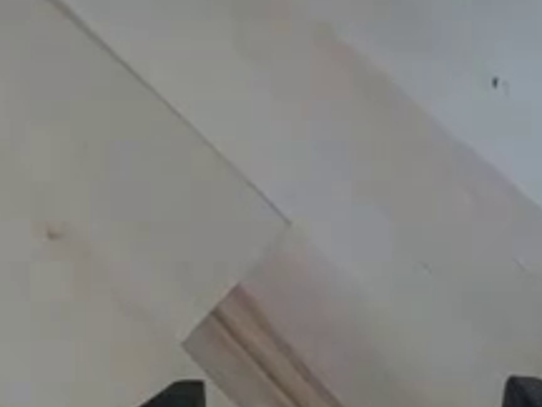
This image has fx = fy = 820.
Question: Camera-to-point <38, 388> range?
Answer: 23.1 cm.

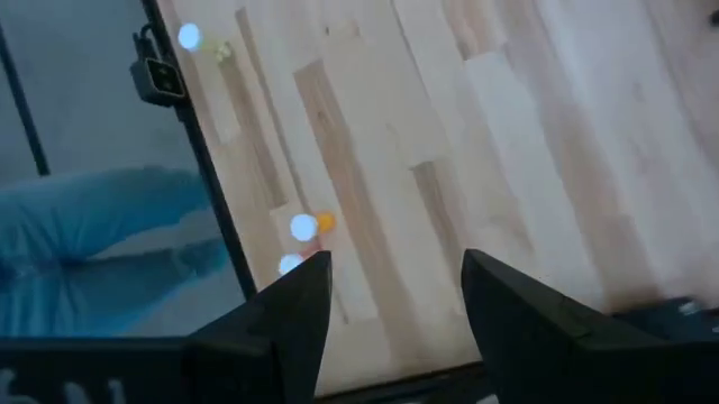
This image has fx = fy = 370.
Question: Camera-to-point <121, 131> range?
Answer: 144.0 cm.

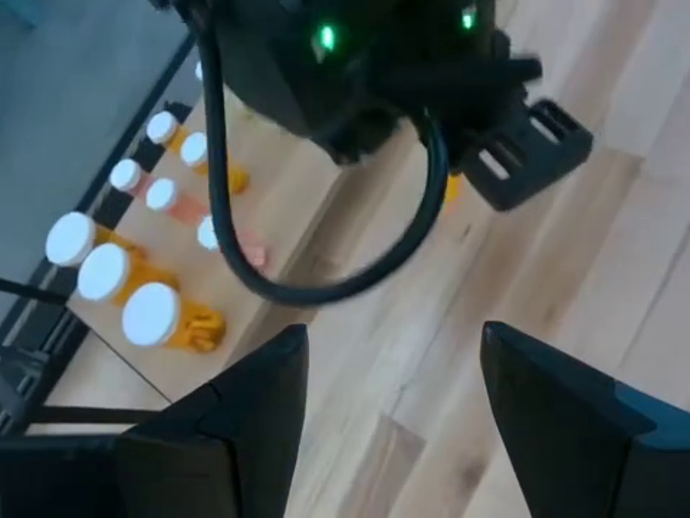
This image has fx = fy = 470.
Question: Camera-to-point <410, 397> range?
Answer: 35.4 cm.

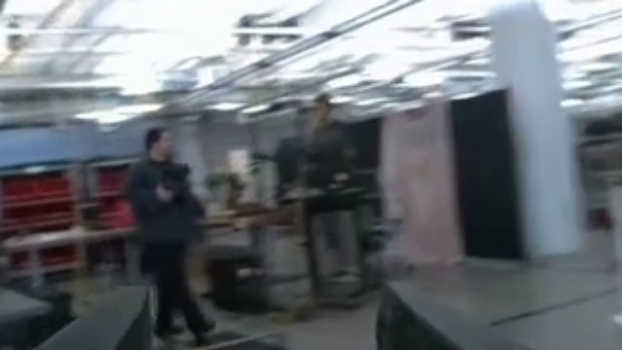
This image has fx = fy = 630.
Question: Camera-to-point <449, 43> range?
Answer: 542.6 cm.

